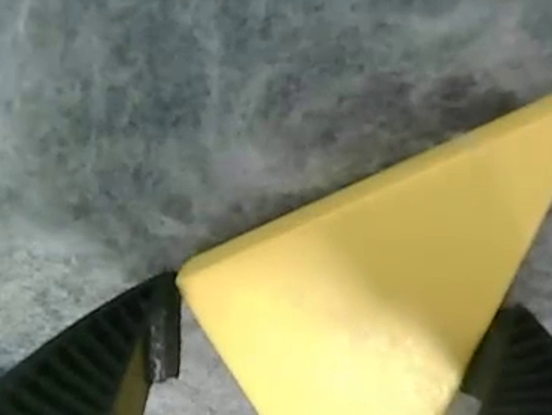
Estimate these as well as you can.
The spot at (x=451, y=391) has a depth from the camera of 0.116 m.
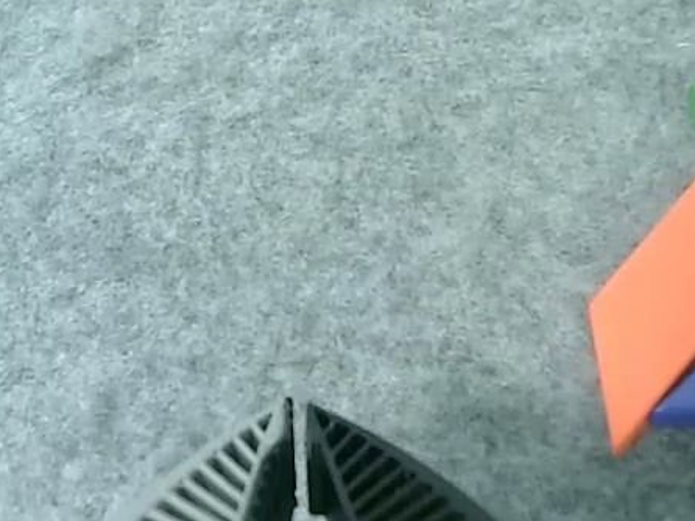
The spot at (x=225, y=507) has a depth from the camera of 0.097 m.
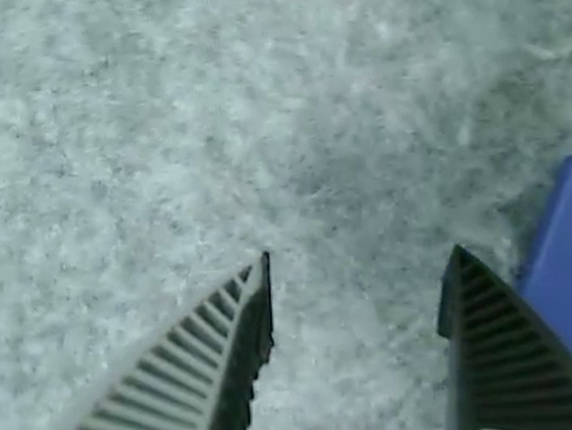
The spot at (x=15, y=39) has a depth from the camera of 0.157 m.
